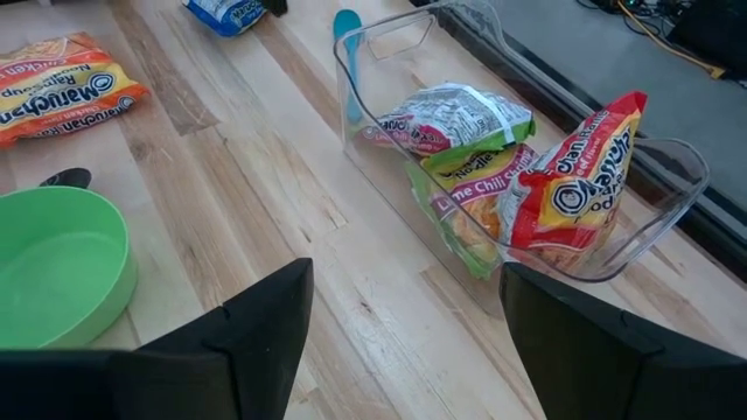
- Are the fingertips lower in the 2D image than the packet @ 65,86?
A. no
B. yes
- B
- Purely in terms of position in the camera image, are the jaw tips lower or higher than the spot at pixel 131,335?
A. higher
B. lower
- A
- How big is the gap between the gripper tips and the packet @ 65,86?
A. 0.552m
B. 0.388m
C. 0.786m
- B
